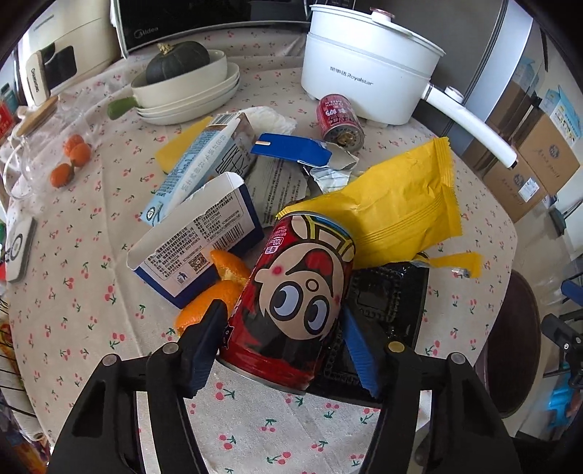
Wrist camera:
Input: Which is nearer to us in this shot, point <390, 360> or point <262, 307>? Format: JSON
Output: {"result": "point <390, 360>"}
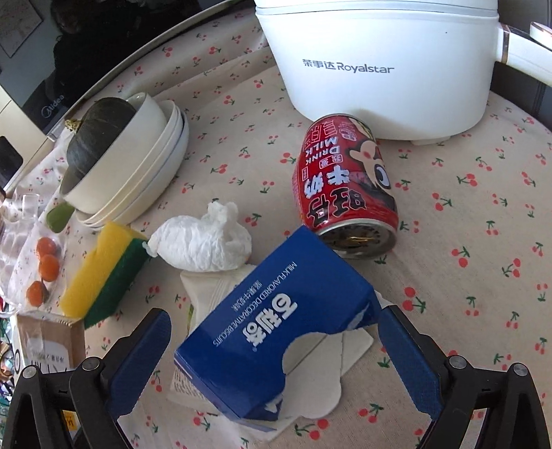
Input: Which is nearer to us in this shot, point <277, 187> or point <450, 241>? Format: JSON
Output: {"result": "point <450, 241>"}
